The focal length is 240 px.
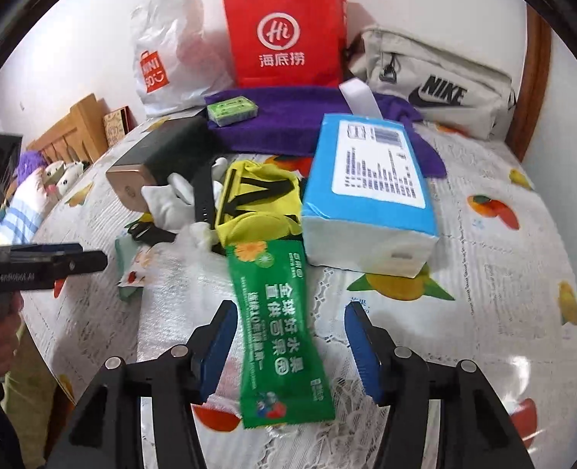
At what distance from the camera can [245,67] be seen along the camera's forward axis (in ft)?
1.35

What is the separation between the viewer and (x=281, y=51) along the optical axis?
0.36 meters

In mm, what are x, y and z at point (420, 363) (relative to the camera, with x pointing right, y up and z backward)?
(46, -44, -63)

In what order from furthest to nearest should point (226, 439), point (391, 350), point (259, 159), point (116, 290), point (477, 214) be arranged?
point (259, 159), point (477, 214), point (116, 290), point (226, 439), point (391, 350)

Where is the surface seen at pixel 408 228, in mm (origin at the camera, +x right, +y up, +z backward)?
(71, 4, -127)

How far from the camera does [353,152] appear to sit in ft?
0.57

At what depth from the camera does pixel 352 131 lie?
19.5 cm

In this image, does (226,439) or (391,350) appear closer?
(391,350)

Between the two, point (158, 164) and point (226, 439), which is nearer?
point (226, 439)

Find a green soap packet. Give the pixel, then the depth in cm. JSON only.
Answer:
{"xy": [232, 107], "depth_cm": 34.2}

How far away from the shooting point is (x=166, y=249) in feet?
0.57

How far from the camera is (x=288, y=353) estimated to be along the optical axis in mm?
129

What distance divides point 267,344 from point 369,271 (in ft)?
0.30

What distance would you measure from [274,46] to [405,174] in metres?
0.41

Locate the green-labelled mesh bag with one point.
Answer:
(279,337)

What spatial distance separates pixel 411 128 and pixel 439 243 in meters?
0.18

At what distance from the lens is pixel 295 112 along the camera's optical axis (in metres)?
0.37

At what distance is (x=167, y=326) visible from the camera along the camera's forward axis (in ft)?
0.46

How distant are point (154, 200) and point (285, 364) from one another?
0.18 m
